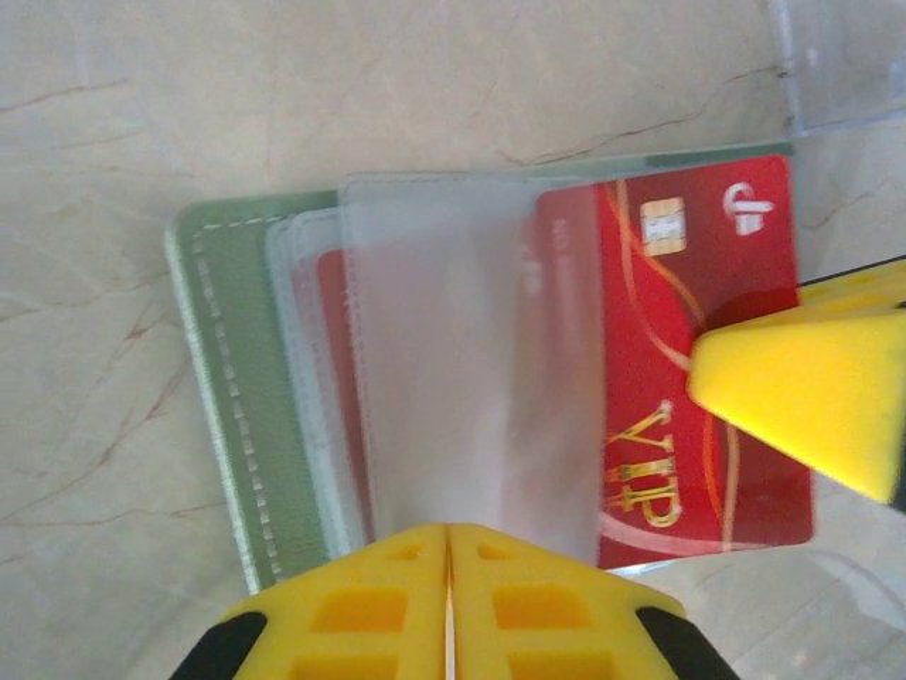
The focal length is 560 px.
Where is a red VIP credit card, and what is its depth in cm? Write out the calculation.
Pixel: (680, 340)
Opposite edges: (661, 174), (723, 550)
Span in pixels = sqrt((723 - 661)^2 + (550 - 174)^2) = 381 px
Real span ≈ 8.5 cm
Depth = focal length * real span / span in pixels = 560 * 8.5 / 381 = 12.5 cm
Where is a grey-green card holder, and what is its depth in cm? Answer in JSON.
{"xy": [211, 370], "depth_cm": 8.6}
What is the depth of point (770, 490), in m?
0.12
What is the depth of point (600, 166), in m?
0.12
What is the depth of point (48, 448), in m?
0.08
